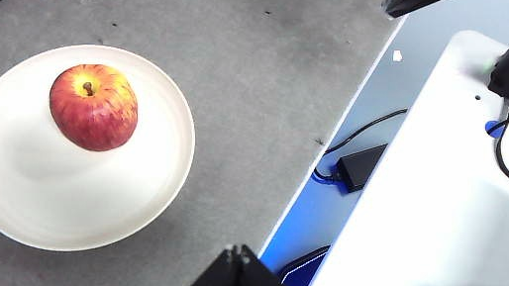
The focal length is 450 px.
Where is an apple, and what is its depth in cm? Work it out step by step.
Position in the image: (92, 95)
Endpoints: (50, 107), (137, 107)
Size in pixels = 137 - 50 = 87 px
True size ~ 6.8 cm
Depth = focal length * true size / size in pixels = 450 * 6.8 / 87 = 35.2 cm
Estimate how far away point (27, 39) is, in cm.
46.6
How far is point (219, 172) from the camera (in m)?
0.426
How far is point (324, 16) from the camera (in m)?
0.502
